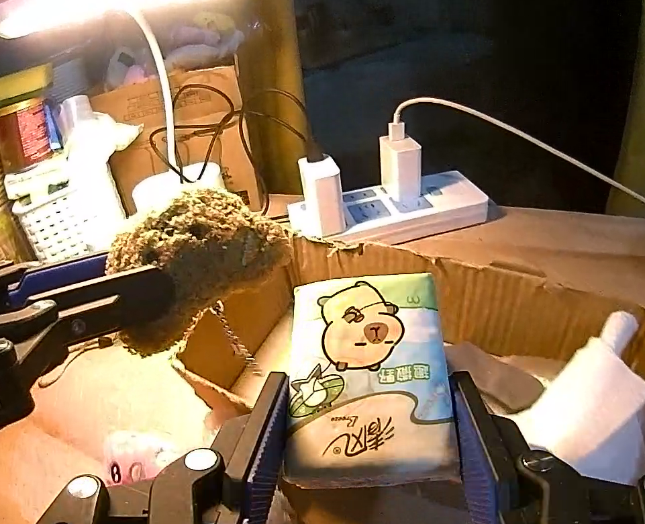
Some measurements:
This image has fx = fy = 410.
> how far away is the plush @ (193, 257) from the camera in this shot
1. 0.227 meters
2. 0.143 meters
2
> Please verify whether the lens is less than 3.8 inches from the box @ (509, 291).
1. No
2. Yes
1
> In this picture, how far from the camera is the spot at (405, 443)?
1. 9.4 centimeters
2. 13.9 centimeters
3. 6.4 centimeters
1
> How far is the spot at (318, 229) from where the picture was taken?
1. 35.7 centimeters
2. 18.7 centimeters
1
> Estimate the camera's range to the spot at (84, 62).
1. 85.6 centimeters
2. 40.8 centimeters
2
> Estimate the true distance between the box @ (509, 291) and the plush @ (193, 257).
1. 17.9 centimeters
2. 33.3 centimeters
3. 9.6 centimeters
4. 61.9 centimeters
1
